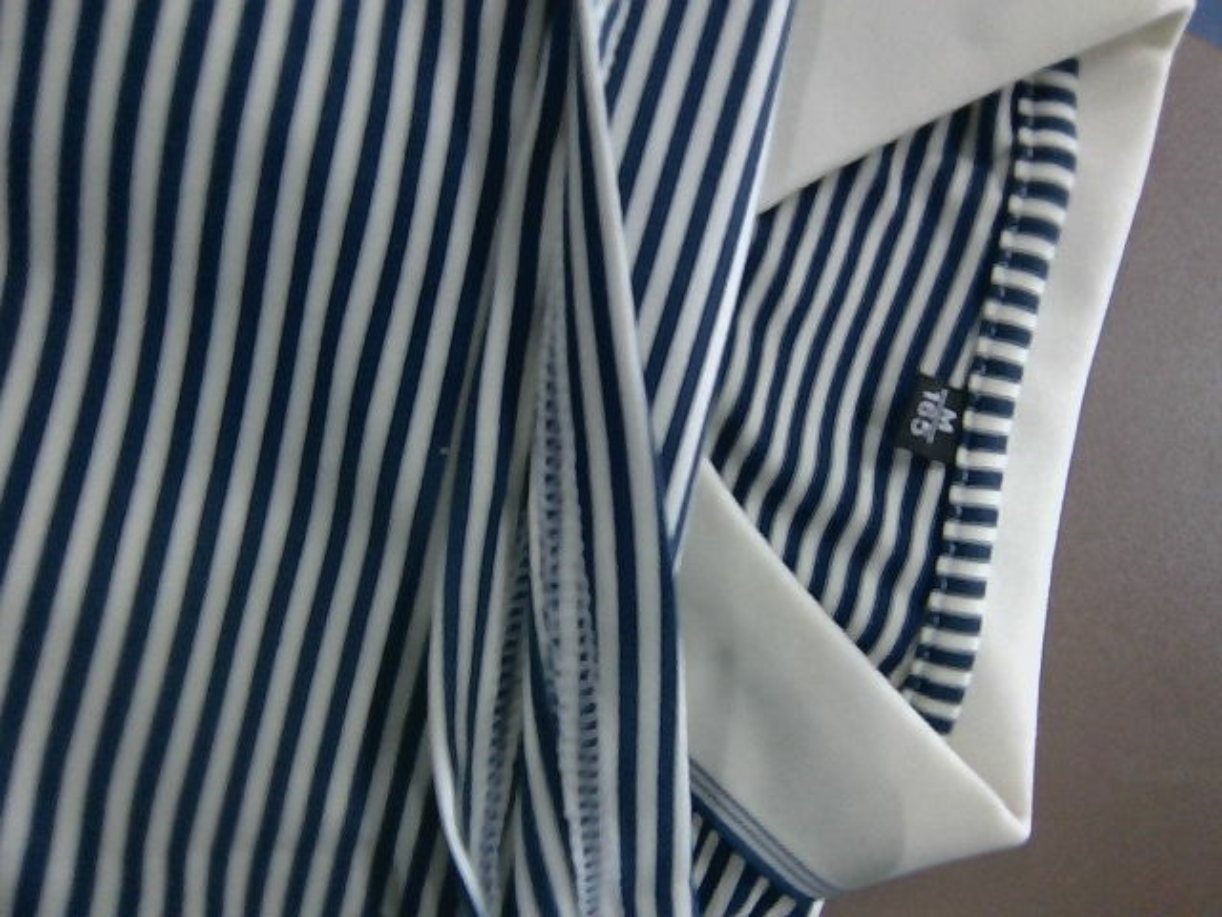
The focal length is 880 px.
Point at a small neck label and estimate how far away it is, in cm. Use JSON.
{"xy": [930, 421], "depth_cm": 15.9}
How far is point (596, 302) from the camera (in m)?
0.128
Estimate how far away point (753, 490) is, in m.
0.158
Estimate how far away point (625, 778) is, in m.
0.138
